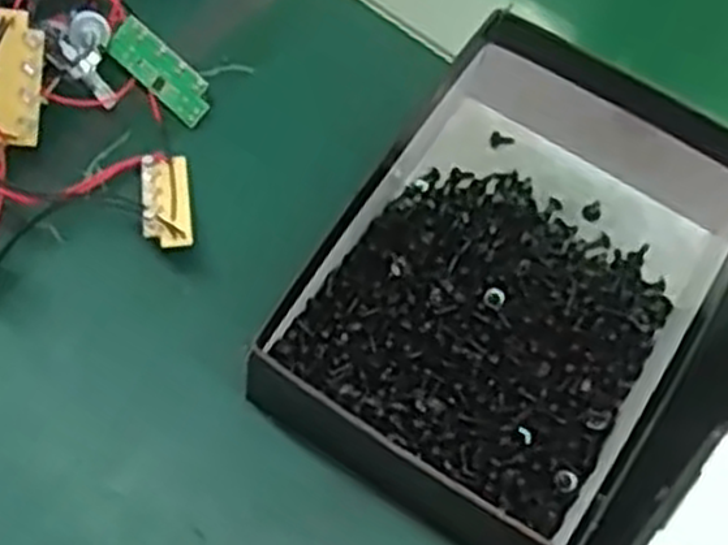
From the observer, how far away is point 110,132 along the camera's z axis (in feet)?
1.235

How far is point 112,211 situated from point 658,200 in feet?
0.688

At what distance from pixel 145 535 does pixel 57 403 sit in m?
0.056

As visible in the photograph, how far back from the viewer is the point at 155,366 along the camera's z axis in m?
0.349

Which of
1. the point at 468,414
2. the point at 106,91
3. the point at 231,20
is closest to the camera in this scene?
the point at 468,414

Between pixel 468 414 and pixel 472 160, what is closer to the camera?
pixel 468 414

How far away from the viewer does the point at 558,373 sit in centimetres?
35.0

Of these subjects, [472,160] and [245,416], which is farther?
[472,160]

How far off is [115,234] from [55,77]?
0.063 meters

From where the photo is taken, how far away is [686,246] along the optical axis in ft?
1.280

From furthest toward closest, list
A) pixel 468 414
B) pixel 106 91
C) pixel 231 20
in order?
pixel 231 20, pixel 106 91, pixel 468 414

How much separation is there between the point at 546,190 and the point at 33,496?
8.63 inches

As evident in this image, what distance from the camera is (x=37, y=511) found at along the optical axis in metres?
0.323

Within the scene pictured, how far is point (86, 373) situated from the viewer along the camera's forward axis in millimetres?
345

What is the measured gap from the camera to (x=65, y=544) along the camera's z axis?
321 mm

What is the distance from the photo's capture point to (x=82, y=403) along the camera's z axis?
0.340 metres

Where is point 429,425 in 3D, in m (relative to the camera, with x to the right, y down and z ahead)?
(0.021, 0.050, 0.330)

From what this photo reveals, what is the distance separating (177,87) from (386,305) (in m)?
0.120

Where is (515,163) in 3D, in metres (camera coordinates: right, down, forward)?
(0.057, -0.042, 0.394)

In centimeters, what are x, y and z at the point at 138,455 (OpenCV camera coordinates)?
(-7.8, 6.3, 33.6)

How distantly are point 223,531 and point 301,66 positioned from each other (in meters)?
0.188

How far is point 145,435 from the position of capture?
33.9 cm

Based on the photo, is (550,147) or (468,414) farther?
(550,147)
